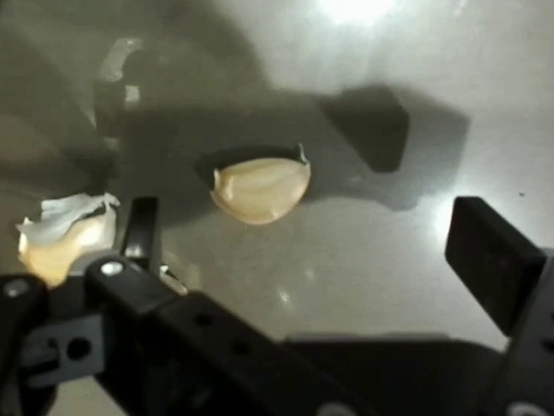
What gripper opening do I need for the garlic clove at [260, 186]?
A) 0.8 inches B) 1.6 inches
A)
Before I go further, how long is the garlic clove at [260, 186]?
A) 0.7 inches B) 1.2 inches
B)
